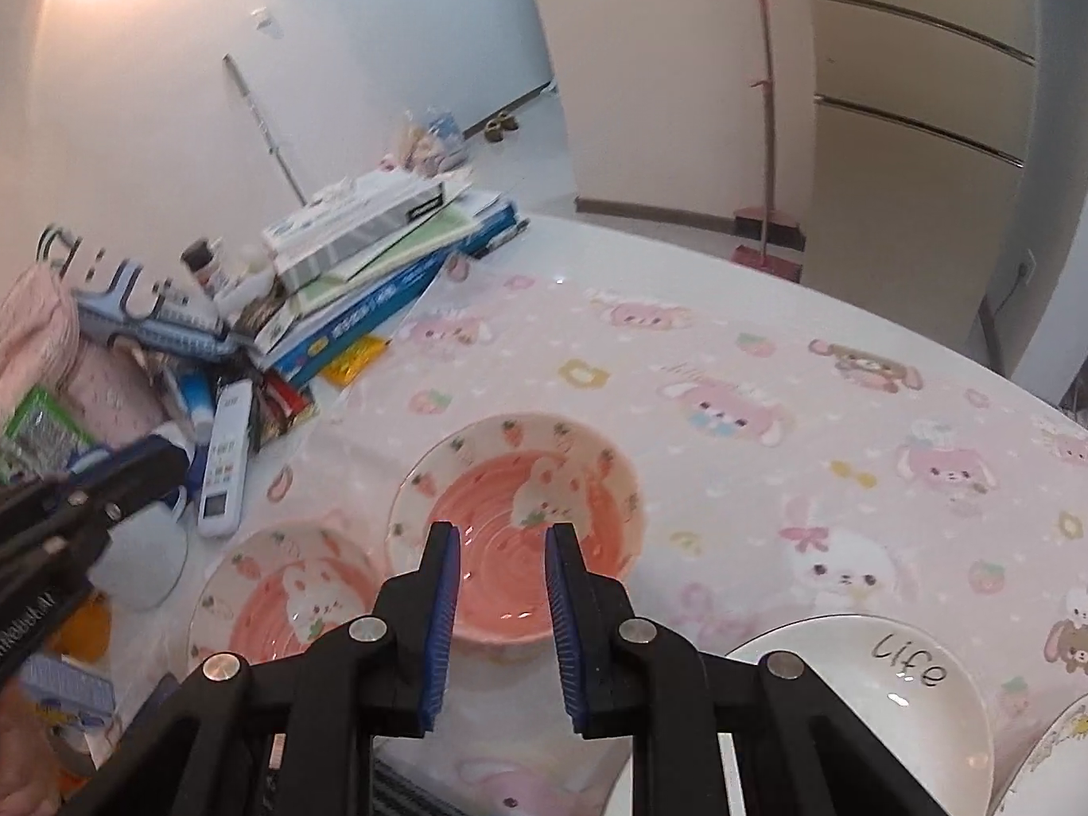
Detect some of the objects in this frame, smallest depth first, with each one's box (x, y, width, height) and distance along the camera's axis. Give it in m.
pink bowl: [189, 523, 191, 143]; 0.231 m
pink bowl: [387, 414, 256, 231]; 0.278 m
white remote control: [197, 379, 57, 159]; 0.336 m
blue book: [265, 202, 252, 185]; 0.406 m
yellow snack packet: [321, 335, 66, 53]; 0.409 m
white box: [262, 170, 183, 123]; 0.444 m

